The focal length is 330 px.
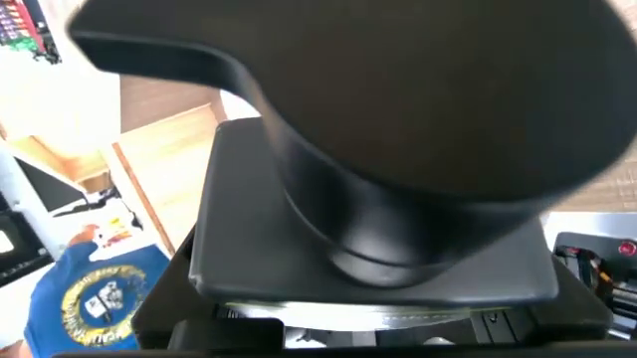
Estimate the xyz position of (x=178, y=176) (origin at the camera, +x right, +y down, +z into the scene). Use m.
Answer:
(-0.350, -0.003, 0.818)

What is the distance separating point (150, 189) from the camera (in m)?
0.781

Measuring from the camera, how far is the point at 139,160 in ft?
2.522

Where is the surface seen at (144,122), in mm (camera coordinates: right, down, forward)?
(-412, -131, 773)

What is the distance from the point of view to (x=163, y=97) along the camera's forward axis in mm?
799

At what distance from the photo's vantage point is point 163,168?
0.799 m

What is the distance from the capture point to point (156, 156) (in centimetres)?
79.1

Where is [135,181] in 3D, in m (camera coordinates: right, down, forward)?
(-0.428, 0.009, 0.764)

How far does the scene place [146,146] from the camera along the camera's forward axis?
0.778 meters

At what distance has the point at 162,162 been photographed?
0.798 metres

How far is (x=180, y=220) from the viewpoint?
0.818 m

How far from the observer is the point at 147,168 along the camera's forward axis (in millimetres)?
778
